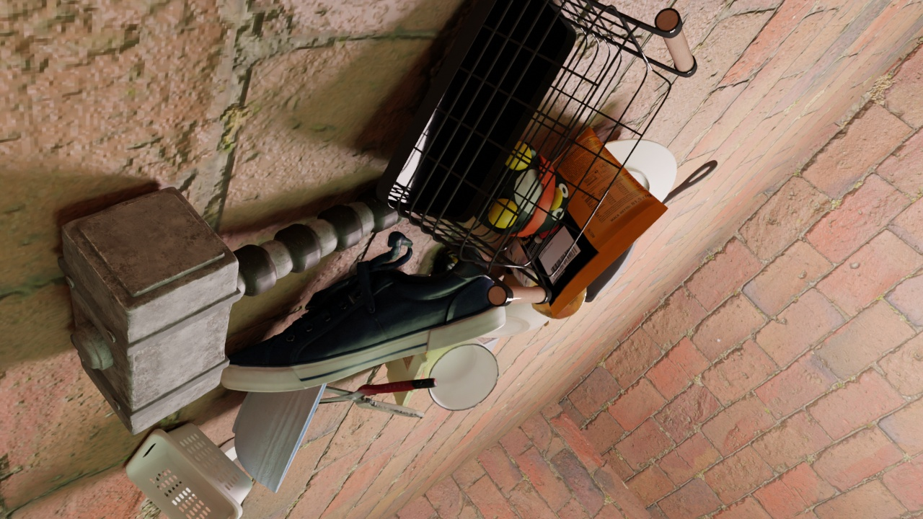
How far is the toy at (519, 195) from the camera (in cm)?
70.9
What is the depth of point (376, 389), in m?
0.932
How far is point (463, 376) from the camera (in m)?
0.984
